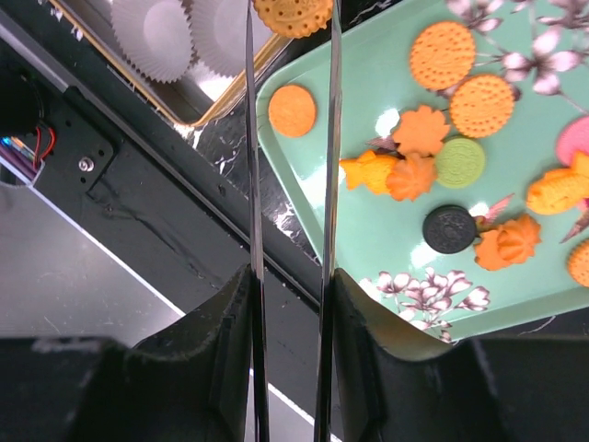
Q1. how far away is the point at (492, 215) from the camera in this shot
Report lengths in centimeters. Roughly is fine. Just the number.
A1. 32

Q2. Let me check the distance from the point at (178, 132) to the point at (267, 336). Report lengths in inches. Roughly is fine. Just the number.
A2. 10

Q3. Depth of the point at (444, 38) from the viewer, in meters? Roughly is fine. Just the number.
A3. 0.27

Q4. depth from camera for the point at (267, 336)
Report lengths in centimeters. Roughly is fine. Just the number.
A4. 42

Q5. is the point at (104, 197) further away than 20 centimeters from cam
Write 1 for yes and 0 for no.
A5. 1

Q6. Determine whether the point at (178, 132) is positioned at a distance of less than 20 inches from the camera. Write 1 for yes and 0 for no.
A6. 1

